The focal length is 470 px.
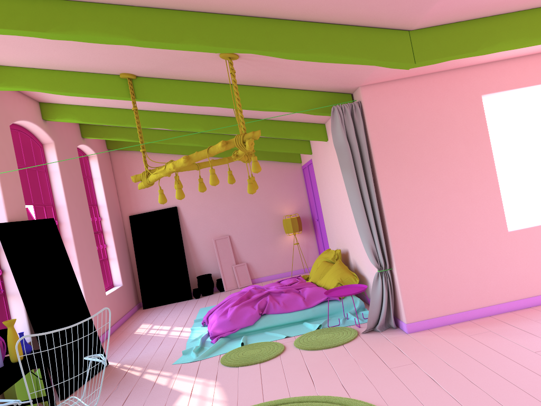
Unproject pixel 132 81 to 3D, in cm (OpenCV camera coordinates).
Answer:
(-165, -153, 563)

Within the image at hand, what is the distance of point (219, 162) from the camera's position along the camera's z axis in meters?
5.85

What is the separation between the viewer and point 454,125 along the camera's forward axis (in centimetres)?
551

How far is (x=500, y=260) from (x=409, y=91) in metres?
2.26

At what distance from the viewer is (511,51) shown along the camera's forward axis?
5195 mm

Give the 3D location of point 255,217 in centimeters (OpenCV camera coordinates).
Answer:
(-35, 21, 1140)

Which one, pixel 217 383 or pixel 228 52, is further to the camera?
pixel 217 383

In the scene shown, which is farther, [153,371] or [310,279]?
[310,279]

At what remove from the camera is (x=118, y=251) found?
33.9ft

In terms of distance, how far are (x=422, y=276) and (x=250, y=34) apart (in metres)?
3.42

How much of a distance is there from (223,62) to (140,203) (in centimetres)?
701

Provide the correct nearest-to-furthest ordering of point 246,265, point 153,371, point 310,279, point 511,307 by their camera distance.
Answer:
1. point 511,307
2. point 153,371
3. point 310,279
4. point 246,265

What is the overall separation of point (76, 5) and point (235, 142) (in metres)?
1.78

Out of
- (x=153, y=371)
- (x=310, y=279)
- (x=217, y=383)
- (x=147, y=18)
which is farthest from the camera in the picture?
(x=310, y=279)

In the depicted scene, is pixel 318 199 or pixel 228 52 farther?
pixel 318 199

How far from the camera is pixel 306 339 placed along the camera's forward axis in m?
5.94

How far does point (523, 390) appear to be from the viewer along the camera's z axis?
11.8ft

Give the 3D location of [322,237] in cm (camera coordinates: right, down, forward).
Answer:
(116, 66, 1056)

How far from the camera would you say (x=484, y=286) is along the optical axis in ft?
18.1

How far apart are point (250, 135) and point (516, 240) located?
344cm

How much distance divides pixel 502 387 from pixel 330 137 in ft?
15.4

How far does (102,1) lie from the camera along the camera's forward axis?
11.8ft

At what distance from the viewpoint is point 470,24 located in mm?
3789
